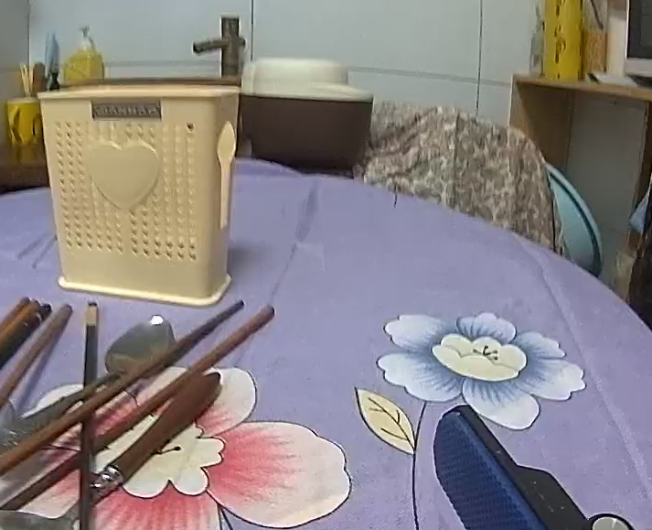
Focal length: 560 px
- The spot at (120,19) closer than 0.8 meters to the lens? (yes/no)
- no
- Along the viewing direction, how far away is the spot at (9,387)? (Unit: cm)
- ~24.9 centimeters
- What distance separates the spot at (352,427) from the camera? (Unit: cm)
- ~28.7 centimeters
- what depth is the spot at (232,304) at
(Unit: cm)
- ~41.7 centimeters
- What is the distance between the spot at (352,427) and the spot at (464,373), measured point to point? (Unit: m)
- ~0.096 meters
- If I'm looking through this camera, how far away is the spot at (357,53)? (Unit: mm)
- ~1352 millimeters
